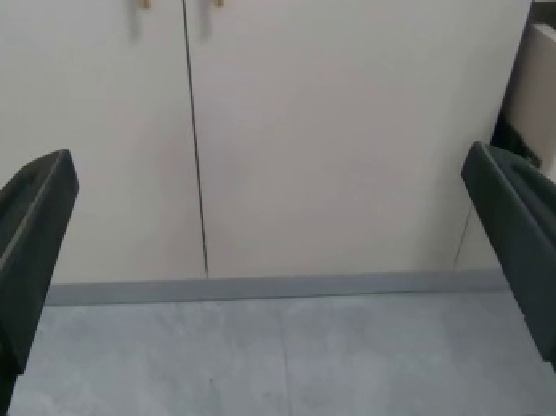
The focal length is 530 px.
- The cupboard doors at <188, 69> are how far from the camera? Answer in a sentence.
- The depth is 0.628m.
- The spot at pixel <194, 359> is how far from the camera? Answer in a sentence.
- The depth is 0.902m.
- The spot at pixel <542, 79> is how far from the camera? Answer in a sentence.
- The depth is 0.654m.
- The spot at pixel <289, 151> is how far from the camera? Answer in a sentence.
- The depth is 0.727m.
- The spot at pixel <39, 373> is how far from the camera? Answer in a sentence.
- The depth is 0.866m.
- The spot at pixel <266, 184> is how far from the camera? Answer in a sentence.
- The depth is 0.762m.
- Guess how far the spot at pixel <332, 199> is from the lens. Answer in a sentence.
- Its depth is about 0.793m.
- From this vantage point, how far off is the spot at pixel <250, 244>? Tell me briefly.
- 0.840m, roughly.
